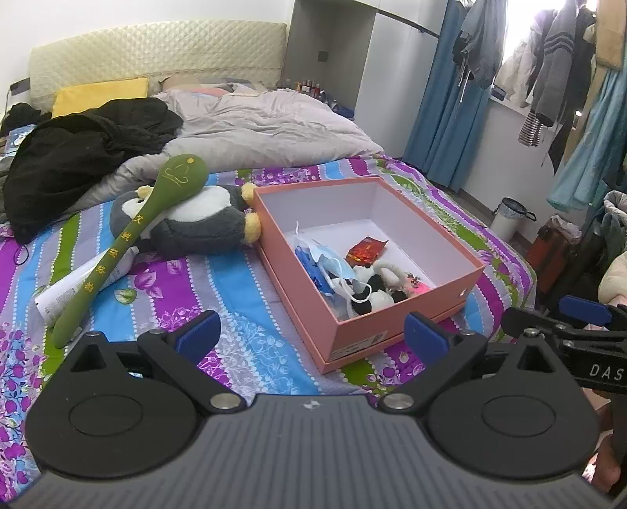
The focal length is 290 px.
How far does point x=99, y=320 lie from the point of view of this shot? Answer in meters. A rough figure will do. Leave out the unit.
=> 0.4
Which is nearer to the camera, would you say: point x=187, y=17 or point x=501, y=237?
=> point x=187, y=17
Is point x=236, y=66 in front of point x=285, y=201, as seen from the camera?
=> No
Any idea how far point x=99, y=320 is from point x=97, y=401? Answer in meters. A rough figure will do. Leave out the unit.
=> 0.5
please estimate depth for point x=339, y=127
Answer in meters. A rough figure will do. Leave out the unit.
=> 1.2
Could you work out the distance between point x=339, y=127 and point x=236, y=66? Answer in meters. A rough figure will do. Leave out the unit.
=> 1.1
So is point x=97, y=401 further from the camera than 0.09 meters, would you say?
=> No
